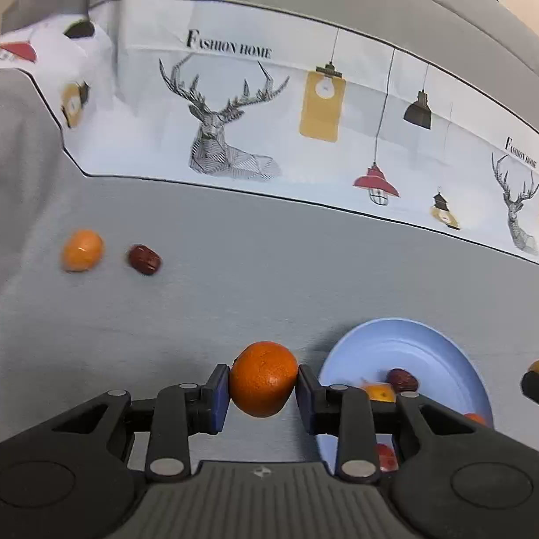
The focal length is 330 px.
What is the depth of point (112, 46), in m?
0.338
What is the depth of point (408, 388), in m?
0.262
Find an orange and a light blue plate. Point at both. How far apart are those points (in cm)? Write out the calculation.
Orange: at (263, 375), depth: about 13.5 cm
Light blue plate: at (380, 345), depth: about 29.8 cm
Offset across the image: about 11.3 cm
Depth offset = 29.8 - 13.5 = 16.3 cm
Straight-line distance = sqrt(offset across the image^2 + depth offset^2) = sqrt(11.3^2 + 16.3^2) = 19.8 cm
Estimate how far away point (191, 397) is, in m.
0.104
